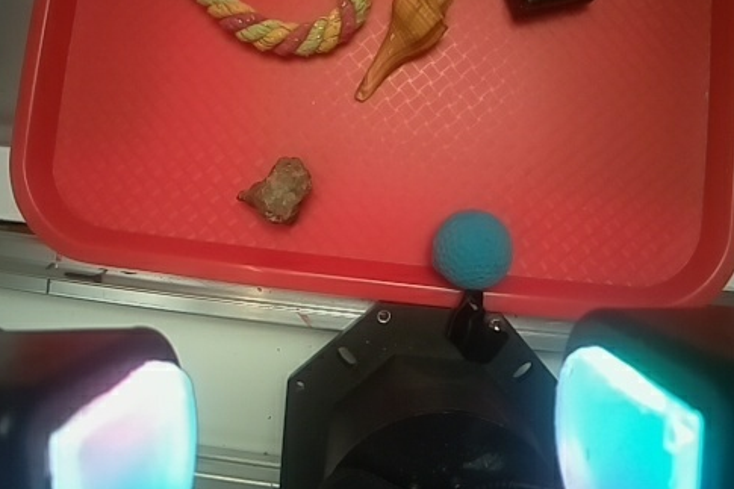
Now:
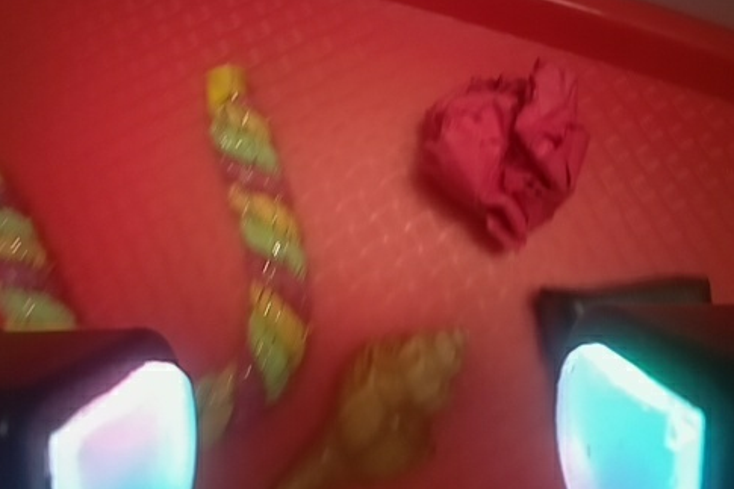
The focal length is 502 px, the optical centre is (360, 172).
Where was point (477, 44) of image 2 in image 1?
out of view
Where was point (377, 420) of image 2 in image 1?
[415, 1]
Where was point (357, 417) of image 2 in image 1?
[405, 2]
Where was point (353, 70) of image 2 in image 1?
out of view
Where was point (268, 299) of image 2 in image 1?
out of view
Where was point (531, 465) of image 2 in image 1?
[503, 43]
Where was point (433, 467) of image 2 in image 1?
[450, 50]
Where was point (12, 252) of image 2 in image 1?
out of view
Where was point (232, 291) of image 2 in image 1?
out of view
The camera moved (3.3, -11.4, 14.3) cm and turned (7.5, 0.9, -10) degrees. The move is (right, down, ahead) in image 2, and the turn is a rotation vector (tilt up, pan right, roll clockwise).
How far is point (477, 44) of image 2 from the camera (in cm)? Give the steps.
Match in image 1: out of view, so can't triangulate
Depth ≈ 18.4 cm
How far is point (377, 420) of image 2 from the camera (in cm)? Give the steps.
Match in image 1: (415, 1)
Lens distortion: small
Without the rotation = (415, 1) rotated by (-7.5, -0.9, 10) degrees = (428, 82)
Shift in y = 82 - 420 = -338 px
Pixels from centre = 82 - 172 = -90 px
Depth = (focal length × move down - pixels from centre × move ahead) / shift = (502 × (-11.4) - (-90) × 14.3) / (-338) = (-5722.8 - (-1287)) / (-338) = -4435.8 / (-338) = 13.1 cm
